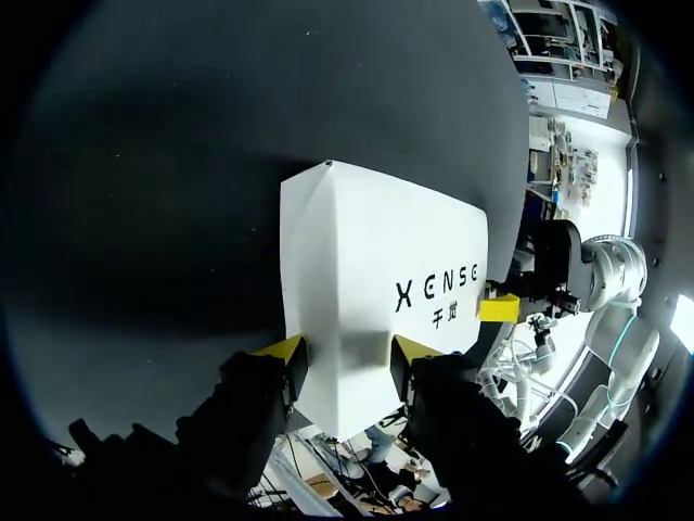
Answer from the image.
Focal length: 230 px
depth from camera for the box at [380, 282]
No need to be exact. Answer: 11 cm
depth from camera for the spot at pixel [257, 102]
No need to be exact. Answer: 9 cm
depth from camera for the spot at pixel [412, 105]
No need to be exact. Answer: 15 cm
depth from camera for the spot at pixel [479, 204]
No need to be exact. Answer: 28 cm
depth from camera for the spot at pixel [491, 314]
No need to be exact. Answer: 23 cm
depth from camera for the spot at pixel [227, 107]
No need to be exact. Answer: 8 cm
